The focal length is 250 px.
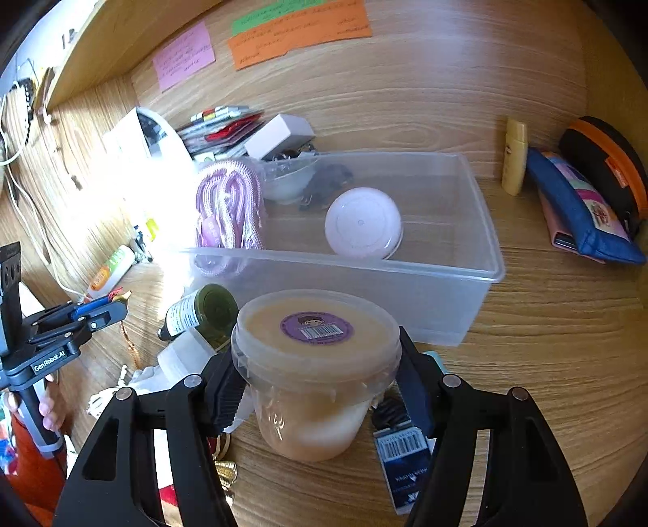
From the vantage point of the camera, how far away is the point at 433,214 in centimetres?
24.2

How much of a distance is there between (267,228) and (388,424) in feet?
0.83

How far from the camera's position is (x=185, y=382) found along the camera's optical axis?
0.234ft

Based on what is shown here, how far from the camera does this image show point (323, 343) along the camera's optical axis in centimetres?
8.3

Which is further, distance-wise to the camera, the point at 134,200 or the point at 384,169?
the point at 134,200

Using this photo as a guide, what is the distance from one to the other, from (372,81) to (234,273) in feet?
0.97

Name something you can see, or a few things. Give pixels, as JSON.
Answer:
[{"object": "blue pencil pouch", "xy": [583, 211]}, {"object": "clear plastic bin", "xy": [466, 292]}]

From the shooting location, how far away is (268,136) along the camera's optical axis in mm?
286

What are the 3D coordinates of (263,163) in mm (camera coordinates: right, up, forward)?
(-68, 125, 274)

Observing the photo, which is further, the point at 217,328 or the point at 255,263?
the point at 217,328

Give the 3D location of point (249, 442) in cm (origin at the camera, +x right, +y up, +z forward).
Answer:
(-4.5, -11.1, 12.8)

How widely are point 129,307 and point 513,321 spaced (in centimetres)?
41.5

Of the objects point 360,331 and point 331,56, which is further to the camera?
point 331,56

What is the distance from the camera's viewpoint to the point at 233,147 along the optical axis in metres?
0.29

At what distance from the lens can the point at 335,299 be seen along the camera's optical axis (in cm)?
11.5

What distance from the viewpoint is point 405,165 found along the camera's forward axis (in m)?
0.22

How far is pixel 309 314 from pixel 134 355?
0.23 meters

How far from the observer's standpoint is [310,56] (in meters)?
0.25
